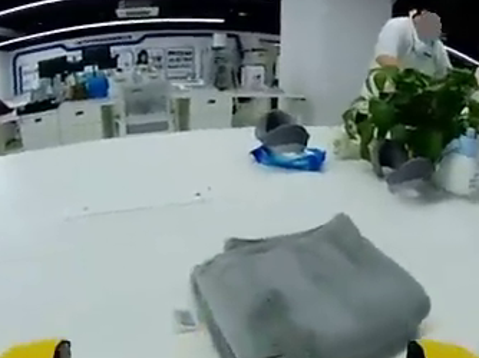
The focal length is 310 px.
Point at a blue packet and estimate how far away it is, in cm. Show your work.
Position in the image: (310, 159)
Endpoints: (254, 158), (324, 160)
Apparent size = √((324 − 254)² + (160 − 158)²) = 70 px
True size ≈ 16.7 cm
Depth = focal length × true size / apparent size = 310 × 16.7 / 70 = 74.0 cm
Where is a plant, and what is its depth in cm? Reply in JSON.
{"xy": [409, 108], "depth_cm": 59.1}
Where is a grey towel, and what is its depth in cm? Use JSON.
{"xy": [300, 305], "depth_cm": 24.0}
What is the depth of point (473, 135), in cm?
55.5
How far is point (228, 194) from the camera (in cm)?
54.8
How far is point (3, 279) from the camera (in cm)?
28.0
